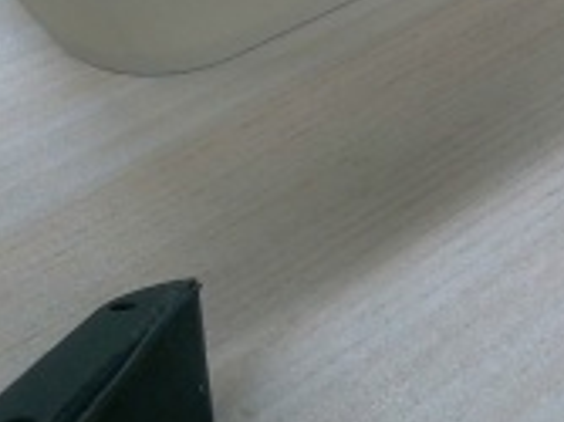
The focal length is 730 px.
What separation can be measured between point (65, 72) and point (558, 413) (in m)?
0.108

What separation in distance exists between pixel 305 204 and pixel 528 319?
0.042 metres

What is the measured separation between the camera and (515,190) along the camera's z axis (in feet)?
0.393

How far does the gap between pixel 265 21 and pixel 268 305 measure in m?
0.056

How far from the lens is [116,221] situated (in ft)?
0.420

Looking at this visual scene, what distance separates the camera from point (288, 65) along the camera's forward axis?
14.2 centimetres

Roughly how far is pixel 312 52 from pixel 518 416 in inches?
3.13

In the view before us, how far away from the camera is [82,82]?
0.482 feet

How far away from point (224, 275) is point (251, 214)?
1.2 cm

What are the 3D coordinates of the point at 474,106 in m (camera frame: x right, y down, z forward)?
(0.035, -0.019, 0.131)

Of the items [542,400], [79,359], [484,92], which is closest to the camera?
[79,359]

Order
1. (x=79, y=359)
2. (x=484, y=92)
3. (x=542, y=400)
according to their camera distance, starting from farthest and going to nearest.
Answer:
(x=484, y=92)
(x=542, y=400)
(x=79, y=359)

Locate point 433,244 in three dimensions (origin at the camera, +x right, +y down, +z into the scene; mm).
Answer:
(24, 5, 116)

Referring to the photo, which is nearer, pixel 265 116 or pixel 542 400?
pixel 542 400

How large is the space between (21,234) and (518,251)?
80mm

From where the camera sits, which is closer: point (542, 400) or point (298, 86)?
point (542, 400)

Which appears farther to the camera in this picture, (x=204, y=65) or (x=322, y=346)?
(x=204, y=65)

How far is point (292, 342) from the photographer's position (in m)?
0.111

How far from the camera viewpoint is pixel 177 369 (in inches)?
3.23

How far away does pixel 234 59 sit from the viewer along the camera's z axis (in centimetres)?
14.5

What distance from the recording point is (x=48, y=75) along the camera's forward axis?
0.149m

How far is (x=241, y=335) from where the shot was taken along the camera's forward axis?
0.370 feet

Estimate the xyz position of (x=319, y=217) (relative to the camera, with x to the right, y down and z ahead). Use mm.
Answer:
(6, 1, 122)
